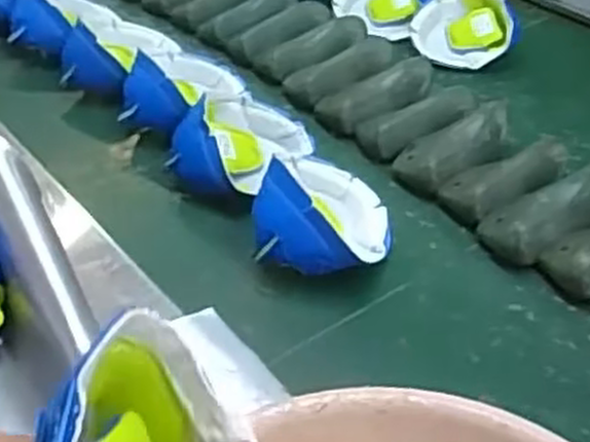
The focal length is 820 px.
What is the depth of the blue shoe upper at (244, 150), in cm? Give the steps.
Opposite edges: (169, 145), (314, 146)
True size ≈ 15.6 cm
Apparent size = sqrt((314 - 169)^2 + (146 - 145)^2) = 145 px
Distance = focal length * true size / apparent size = 820 * 15.6 / 145 = 88.2 cm
